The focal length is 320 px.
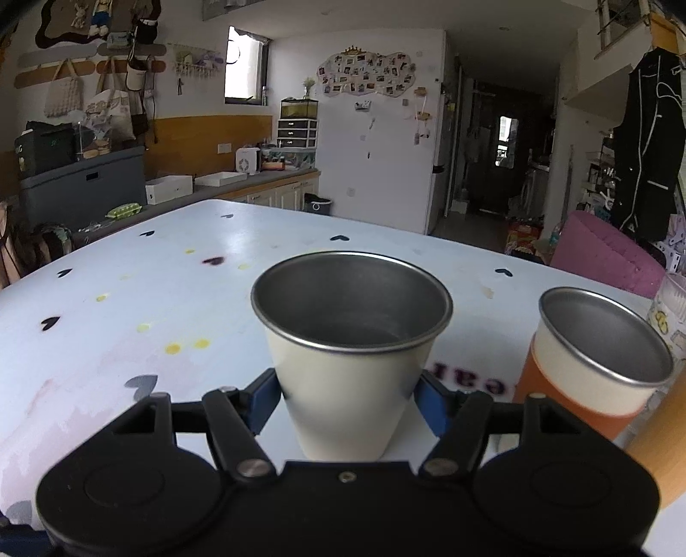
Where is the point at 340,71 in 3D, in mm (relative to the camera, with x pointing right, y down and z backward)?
(-87, -2009, -2318)

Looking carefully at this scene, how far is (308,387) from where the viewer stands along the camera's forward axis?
10.5 centimetres

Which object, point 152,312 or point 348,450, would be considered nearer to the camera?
point 348,450

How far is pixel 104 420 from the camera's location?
159 millimetres

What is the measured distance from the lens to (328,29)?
6.858 feet

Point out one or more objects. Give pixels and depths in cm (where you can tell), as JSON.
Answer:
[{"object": "clear container", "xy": [671, 309]}, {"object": "white table", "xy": [128, 300], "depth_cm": 29.3}, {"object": "orange tumbler", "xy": [564, 403]}]

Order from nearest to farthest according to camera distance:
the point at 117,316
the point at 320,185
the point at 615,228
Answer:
the point at 117,316 < the point at 615,228 < the point at 320,185

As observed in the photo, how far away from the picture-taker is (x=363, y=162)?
2.644 metres

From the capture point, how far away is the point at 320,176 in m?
2.852

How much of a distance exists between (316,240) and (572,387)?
1.346ft

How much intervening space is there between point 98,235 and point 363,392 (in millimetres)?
1526

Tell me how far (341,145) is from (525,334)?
9.030 ft

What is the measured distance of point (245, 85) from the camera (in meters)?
2.375

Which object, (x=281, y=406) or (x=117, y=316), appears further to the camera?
(x=117, y=316)

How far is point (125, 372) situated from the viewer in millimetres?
202

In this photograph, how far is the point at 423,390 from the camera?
119 mm

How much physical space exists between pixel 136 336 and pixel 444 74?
2.766 metres

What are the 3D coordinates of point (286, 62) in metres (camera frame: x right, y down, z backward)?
(-0.616, -2.275, -2.428)
